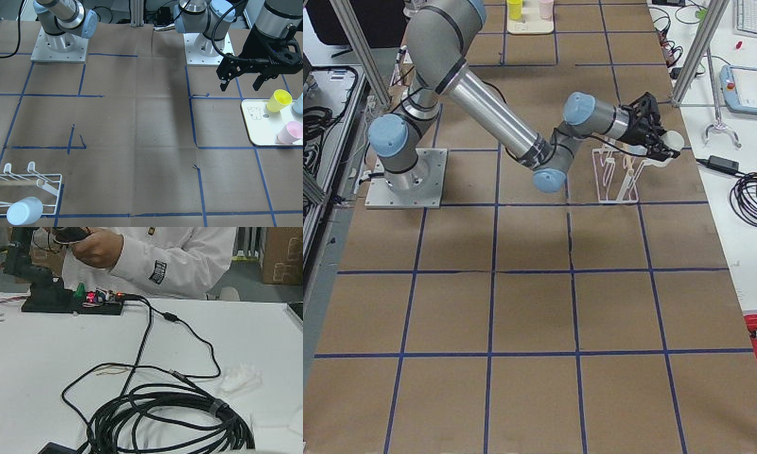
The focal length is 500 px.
What distance is the spot at pixel x=111, y=365 from the camera at? Answer in cm. -> The camera is 87 cm from the spot at pixel x=111, y=365.
What's the distance from my viewpoint to the spot at pixel x=6, y=361? Answer in cm. -> Roughly 88 cm from the viewpoint.
Camera distance of the spot at pixel x=92, y=293? Answer in cm. -> Roughly 106 cm from the viewpoint.
In three-dimensional space, how far apart are the spot at pixel x=6, y=361 and the spot at pixel x=111, y=365? Answer in cm. -> approx 18 cm
Say the depth of the spot at pixel x=140, y=299. Answer in cm. -> Approximately 107 cm.
Depth estimate for the spot at pixel x=302, y=271, please. Answer in cm. -> Estimated at 292 cm.
